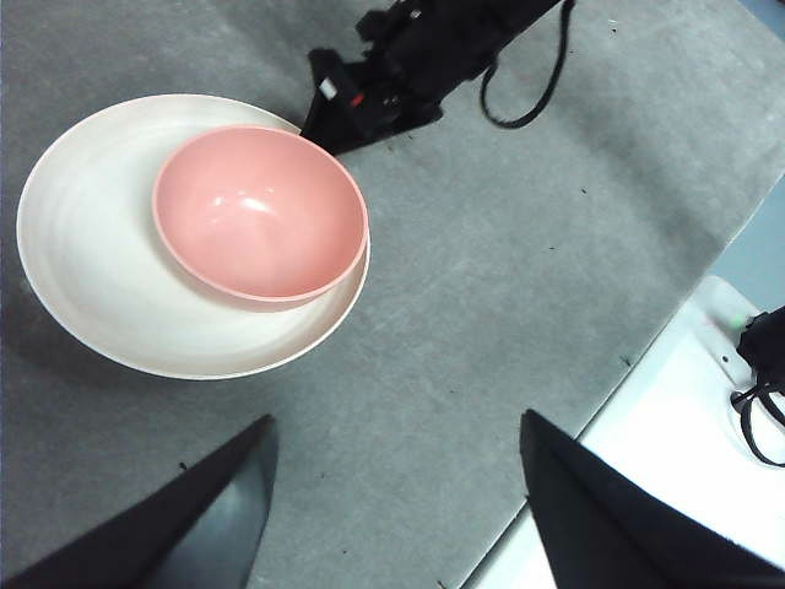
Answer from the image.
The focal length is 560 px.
### To tow the bowl at (260,214) further from the centre of the photo, which side of it should the rope be tied to, left or right?
left

### If I add a logo on one half, which half makes it overlap the part of the white plate at (102,273), left or right?
left

